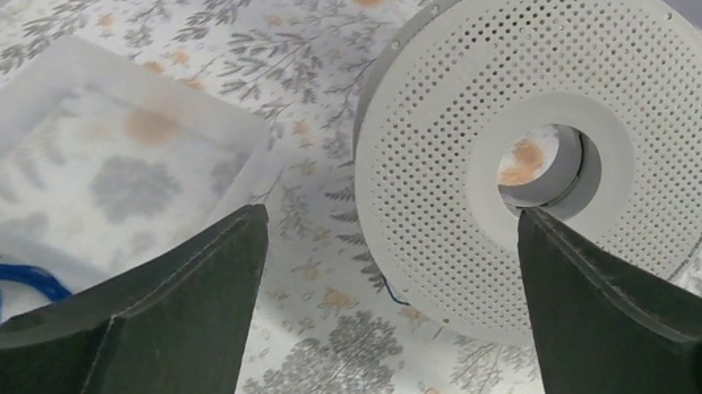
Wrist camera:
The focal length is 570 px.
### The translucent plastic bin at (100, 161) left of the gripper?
yep

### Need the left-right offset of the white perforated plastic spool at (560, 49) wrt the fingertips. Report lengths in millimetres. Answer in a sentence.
Centering the tool tip on the white perforated plastic spool at (560, 49) calls for a sideways translation of 76 mm right.

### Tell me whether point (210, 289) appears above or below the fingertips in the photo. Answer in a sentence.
In the photo, point (210, 289) is below the fingertips.

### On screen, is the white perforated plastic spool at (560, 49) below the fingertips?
Nope.

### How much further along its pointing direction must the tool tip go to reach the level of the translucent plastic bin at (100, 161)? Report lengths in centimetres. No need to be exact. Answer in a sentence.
Projected onto the approach axis, the distance from the fingertips to the translucent plastic bin at (100, 161) comes to 18 cm.

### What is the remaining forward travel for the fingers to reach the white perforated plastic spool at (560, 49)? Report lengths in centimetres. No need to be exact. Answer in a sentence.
Along the gripper's pointing direction, the white perforated plastic spool at (560, 49) lies ahead of the fingertips by 12 cm.

